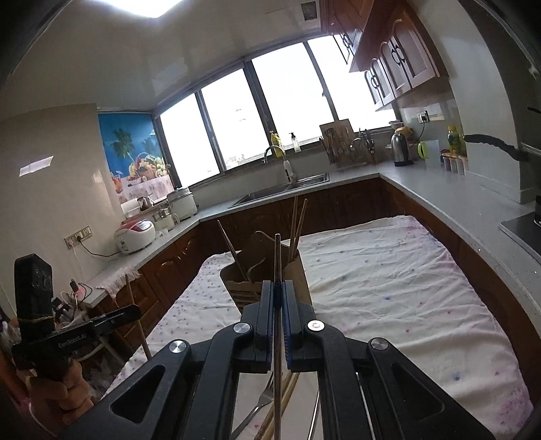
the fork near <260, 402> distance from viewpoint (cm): 23.6
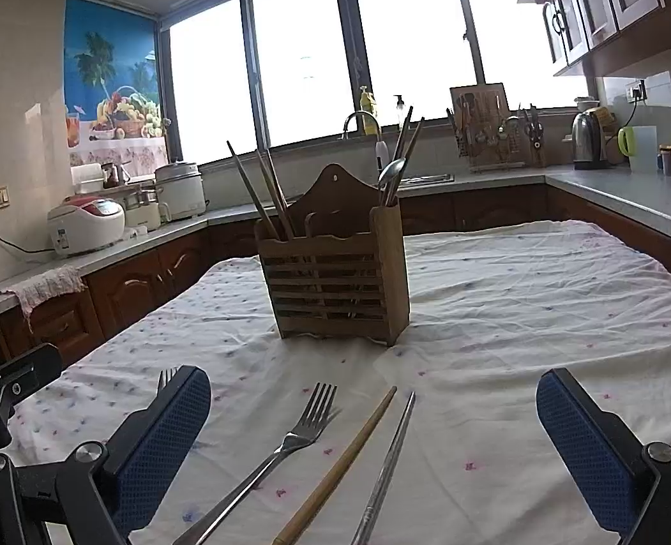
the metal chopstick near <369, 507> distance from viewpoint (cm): 19.4
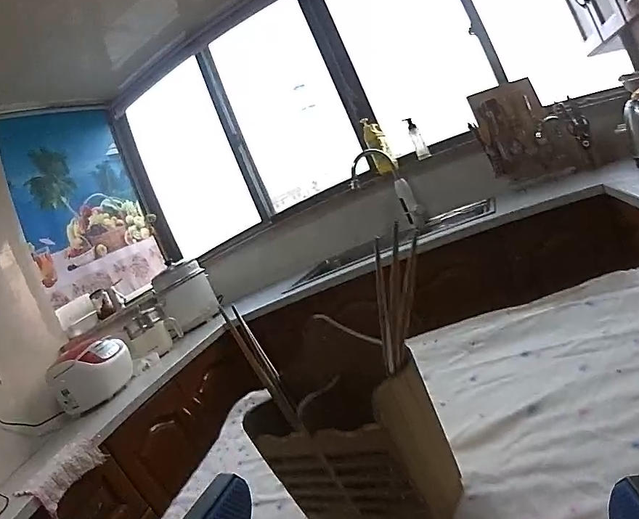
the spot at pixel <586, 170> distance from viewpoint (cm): 143.3
